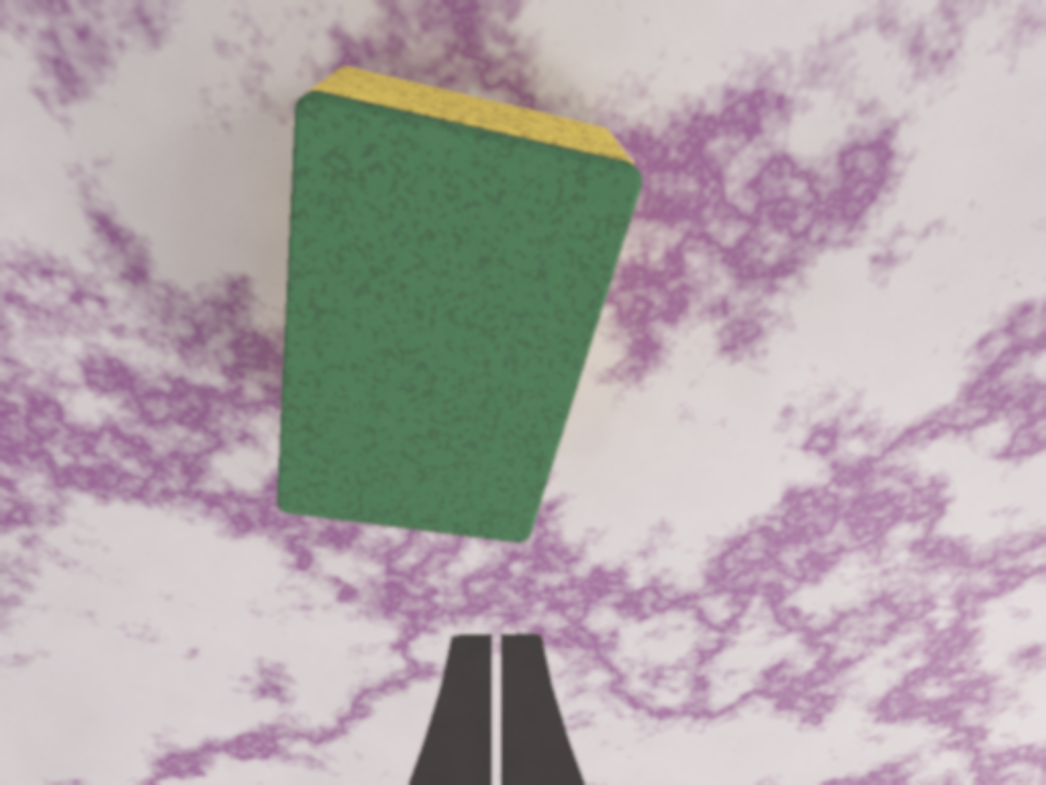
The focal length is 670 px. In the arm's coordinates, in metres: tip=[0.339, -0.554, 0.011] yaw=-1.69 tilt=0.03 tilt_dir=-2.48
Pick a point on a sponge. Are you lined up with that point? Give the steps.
Sponge: at (440, 301)
Spot straight below the gripper: (490, 364)
Error right in the image ~ -0.010 m
Error up in the image ~ 0.016 m
Image right, in the arm's axes = (cos(yaw), sin(yaw)) = (cos(-1.69), sin(-1.69)) = (-0.119, -0.993)
Image up, in the arm's axes = (-sin(yaw), cos(yaw)) = (0.993, -0.119)
Move = error right * image right + error up * image up = -0.010 * (-0.119, -0.993) + 0.016 * (0.993, -0.119) = (0.017, 0.008) m
Goal = tip + move = (0.339, -0.554) + (0.017, 0.008) = (0.356, -0.546) m
Distance to move = sqrt(0.017**2 + 0.008**2) = 0.019 m
Lined up (within 0.02 m)? 0.019 < 0.02, so yes
